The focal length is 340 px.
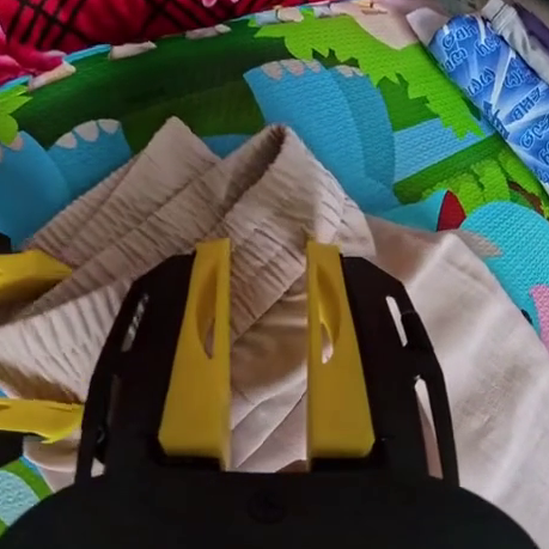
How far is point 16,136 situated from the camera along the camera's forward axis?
0.232 meters

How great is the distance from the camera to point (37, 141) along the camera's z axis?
0.774 feet

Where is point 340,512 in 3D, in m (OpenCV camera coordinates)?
(0.011, 0.039, 0.047)

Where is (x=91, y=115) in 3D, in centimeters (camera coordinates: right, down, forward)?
(-16.2, -13.8, 25.1)

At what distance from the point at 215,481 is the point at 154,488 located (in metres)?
0.010

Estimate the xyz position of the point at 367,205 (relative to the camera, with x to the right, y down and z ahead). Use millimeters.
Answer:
(82, -60, 284)

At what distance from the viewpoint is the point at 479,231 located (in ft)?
0.986

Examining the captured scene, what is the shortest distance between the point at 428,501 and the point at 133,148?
0.942 feet

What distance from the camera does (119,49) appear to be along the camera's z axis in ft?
0.889

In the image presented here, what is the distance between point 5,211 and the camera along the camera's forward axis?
0.220 meters

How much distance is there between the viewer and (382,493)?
0.049 m

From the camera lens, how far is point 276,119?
0.946 ft

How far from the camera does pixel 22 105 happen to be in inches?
9.40

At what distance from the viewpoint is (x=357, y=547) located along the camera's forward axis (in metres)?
0.042
